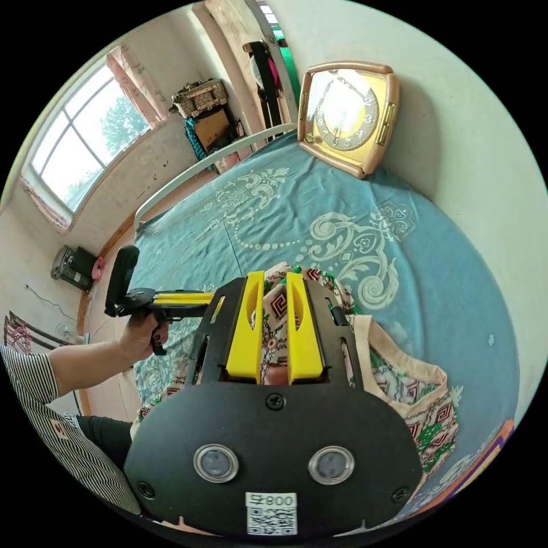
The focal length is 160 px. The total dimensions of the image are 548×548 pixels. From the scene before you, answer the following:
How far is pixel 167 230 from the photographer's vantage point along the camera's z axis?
0.569 m

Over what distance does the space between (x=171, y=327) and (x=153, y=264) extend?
29.2cm

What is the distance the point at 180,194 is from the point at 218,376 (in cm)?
265.8

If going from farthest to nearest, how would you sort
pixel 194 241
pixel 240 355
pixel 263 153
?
1. pixel 263 153
2. pixel 194 241
3. pixel 240 355

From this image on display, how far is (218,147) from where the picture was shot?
1514mm

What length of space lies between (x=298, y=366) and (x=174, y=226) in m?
0.700

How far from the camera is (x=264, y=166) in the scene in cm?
56.4

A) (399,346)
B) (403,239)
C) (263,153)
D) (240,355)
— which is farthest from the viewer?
(263,153)

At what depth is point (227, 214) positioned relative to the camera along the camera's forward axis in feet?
1.623

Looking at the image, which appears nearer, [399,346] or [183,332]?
[399,346]

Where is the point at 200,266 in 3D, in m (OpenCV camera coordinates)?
(-0.212, -0.040, 0.432)

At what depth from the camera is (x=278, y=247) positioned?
0.385m

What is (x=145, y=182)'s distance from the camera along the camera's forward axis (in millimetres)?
1899

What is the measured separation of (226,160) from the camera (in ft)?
5.116

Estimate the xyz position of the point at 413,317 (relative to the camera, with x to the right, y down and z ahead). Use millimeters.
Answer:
(275, 73, 238)

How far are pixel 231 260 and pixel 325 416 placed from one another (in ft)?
1.325

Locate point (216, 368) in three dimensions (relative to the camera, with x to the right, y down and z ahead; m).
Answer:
(-0.024, 0.037, 0.059)

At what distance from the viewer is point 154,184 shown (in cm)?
202.2

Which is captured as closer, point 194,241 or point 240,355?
point 240,355

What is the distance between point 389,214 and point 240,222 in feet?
1.384

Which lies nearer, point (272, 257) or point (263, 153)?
point (272, 257)

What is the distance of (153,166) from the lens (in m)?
1.770

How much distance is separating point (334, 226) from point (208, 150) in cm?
217.4
